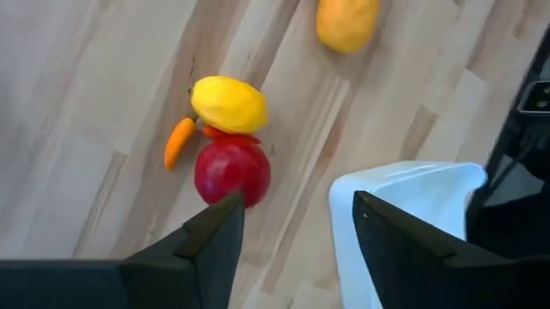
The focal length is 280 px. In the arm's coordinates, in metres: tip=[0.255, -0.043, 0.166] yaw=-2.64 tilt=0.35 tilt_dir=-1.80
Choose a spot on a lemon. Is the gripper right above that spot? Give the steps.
Lemon: pixel (228, 103)
Spot straight below the gripper: (252, 166)
Error right in the picture ≈ -0.019 m
Error up in the picture ≈ 0.053 m
Picture right, in the arm's axes = (cos(yaw), sin(yaw)) = (cos(-2.64), sin(-2.64)) = (-0.877, -0.481)
Picture up, in the arm's axes = (-sin(yaw), cos(yaw)) = (0.481, -0.877)
Move = error right * picture right + error up * picture up = -0.019 * (-0.877, -0.481) + 0.053 * (0.481, -0.877) = (0.042, -0.037) m
Goal = tip + move = (0.255, -0.043) + (0.042, -0.037) = (0.297, -0.080) m
Distance to move = sqrt(0.042^2 + (-0.037)^2) = 0.056 m
Lined up (within 0.02 m)? 0.056 >= 0.02, so no
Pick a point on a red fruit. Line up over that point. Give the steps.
Red fruit: pixel (233, 170)
Spot straight below the gripper: (252, 166)
Error right in the picture ≈ -0.017 m
Error up in the picture ≈ -0.003 m
Picture right, in the arm's axes = (cos(yaw), sin(yaw)) = (cos(-2.64), sin(-2.64)) = (-0.877, -0.481)
Picture up, in the arm's axes = (-sin(yaw), cos(yaw)) = (0.481, -0.877)
Move = error right * picture right + error up * picture up = -0.017 * (-0.877, -0.481) + (-0.003) * (0.481, -0.877) = (0.013, 0.011) m
Goal = tip + move = (0.255, -0.043) + (0.013, 0.011) = (0.268, -0.032) m
Distance to move = sqrt(0.013^2 + 0.011^2) = 0.017 m
Already lined up (within 0.02 m)? 0.017 < 0.02, so yes
